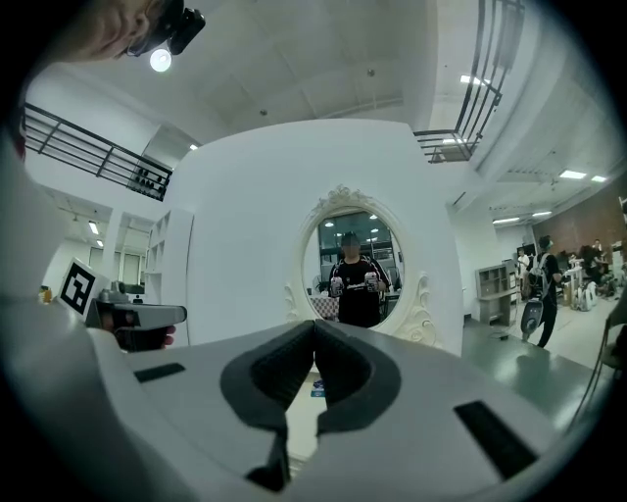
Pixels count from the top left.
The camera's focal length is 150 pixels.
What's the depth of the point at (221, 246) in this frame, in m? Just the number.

0.982

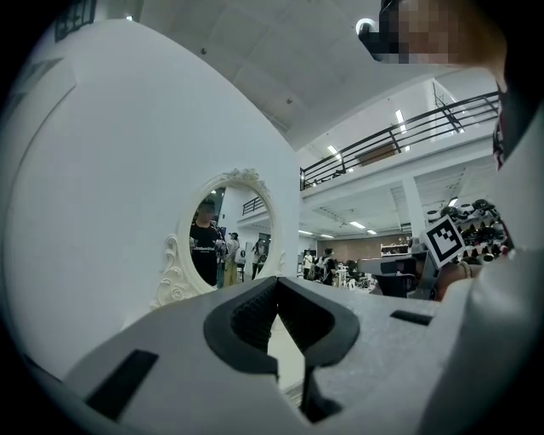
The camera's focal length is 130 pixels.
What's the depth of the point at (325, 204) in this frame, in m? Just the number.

3.199

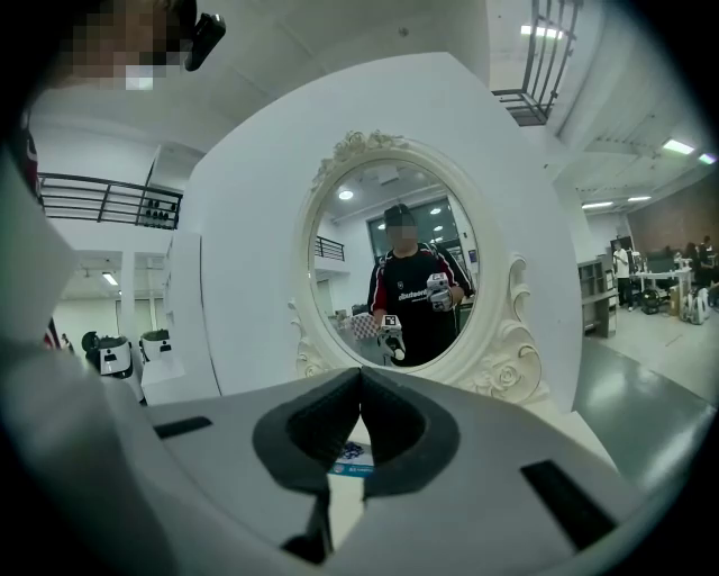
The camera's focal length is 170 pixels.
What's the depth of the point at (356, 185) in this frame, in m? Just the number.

0.445

